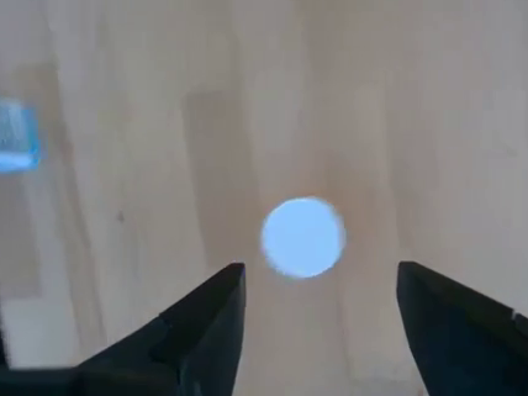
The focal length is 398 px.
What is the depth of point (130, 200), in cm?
28.3
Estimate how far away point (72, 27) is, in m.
0.277
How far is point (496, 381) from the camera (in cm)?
6.5
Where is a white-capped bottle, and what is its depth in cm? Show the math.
Location: (303, 238)
Edge pixels: (302, 198), (302, 278)
Apparent size = 278 - 198 = 80 px
Actual size ≈ 4.2 cm
Distance = focal length * actual size / apparent size = 398 * 4.2 / 80 = 20.9 cm
